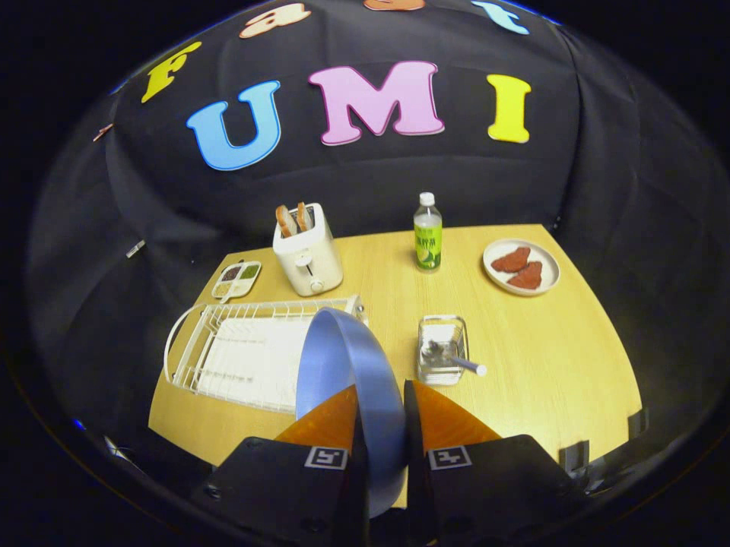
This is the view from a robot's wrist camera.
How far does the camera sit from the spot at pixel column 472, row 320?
45.5 centimetres

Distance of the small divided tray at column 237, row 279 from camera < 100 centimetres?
Yes

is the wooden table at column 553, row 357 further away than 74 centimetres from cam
No

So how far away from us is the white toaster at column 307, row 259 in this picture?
51.2 centimetres

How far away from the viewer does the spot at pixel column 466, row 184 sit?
73.2 centimetres

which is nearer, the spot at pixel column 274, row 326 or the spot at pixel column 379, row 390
The spot at pixel column 379, row 390

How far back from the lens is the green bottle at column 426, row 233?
51.2 centimetres

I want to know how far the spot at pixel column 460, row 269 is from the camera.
57.8 centimetres

